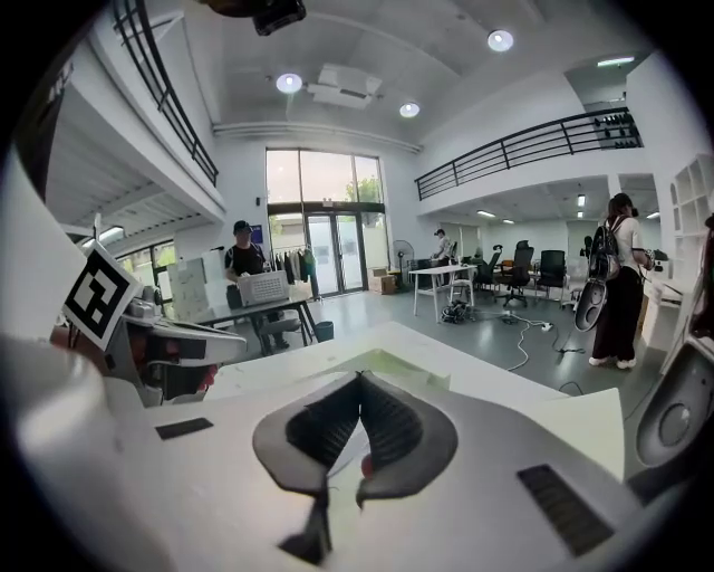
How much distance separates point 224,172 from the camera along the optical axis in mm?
3193

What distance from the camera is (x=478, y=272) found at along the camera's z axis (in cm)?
366.7

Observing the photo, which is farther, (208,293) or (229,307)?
(208,293)

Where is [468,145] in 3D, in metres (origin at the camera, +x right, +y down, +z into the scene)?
(3.178, -4.294, 3.635)

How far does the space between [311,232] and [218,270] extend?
2718 mm

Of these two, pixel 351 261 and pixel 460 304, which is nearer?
pixel 460 304

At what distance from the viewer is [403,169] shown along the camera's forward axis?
214.88 inches

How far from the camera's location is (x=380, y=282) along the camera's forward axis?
197.18 inches

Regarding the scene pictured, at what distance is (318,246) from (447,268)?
3.65 m

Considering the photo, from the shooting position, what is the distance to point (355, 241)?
5465mm

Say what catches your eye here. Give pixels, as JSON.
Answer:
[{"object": "box", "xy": [396, 363]}]

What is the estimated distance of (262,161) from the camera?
11.796 feet

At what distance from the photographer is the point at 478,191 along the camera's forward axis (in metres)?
3.79

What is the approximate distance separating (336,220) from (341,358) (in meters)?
5.14

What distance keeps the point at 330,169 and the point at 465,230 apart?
6.15 metres

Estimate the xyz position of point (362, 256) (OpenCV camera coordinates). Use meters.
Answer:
(0.023, -1.115, 5.589)

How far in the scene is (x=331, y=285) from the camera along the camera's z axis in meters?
5.28

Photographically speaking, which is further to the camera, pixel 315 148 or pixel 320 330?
pixel 315 148
